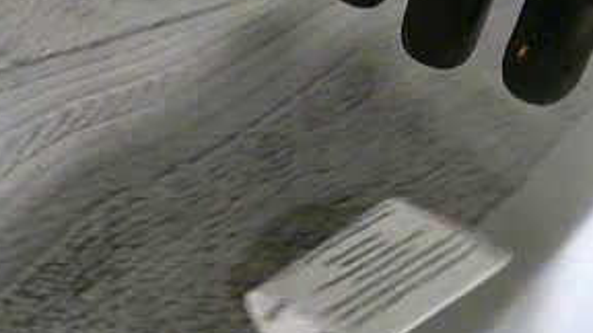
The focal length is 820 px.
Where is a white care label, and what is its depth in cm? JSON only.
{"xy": [398, 266], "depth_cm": 18.2}
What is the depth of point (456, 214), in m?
0.198
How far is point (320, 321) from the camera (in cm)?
16.7
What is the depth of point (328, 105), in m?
0.214
